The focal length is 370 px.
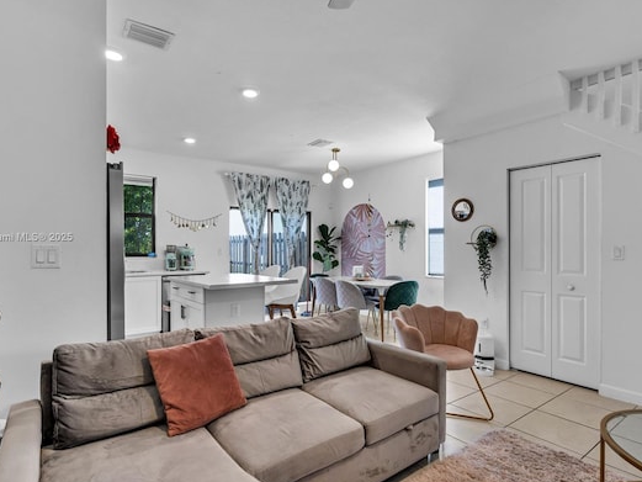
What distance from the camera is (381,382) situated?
231cm

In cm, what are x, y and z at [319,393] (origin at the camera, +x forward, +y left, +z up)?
(217, 1, -90)

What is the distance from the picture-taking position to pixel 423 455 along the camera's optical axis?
2148 millimetres

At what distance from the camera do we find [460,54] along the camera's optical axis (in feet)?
9.25

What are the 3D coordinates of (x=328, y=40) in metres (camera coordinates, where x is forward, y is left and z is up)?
(2.57, -0.05, 1.41)

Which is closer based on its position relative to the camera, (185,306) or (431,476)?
(431,476)

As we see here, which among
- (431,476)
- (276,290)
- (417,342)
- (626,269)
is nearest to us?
(431,476)

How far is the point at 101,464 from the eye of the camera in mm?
1396

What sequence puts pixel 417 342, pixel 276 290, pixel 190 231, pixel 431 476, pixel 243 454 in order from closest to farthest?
1. pixel 243 454
2. pixel 431 476
3. pixel 417 342
4. pixel 276 290
5. pixel 190 231

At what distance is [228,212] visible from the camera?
6.38 metres

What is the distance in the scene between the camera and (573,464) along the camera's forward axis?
222 cm

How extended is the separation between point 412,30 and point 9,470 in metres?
2.99

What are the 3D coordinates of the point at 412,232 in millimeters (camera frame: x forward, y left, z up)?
(6197, -1520, 146)

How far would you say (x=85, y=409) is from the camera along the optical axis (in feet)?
5.12

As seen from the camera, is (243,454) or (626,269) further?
(626,269)

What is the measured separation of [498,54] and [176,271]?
15.6 feet

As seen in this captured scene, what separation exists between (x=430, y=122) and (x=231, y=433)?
3794mm

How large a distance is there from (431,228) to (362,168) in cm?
181

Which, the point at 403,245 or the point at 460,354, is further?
the point at 403,245

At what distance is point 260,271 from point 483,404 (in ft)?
14.4

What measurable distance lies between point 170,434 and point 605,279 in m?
3.58

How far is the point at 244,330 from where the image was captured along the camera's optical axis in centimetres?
221

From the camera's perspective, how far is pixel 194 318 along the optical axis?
11.4 ft
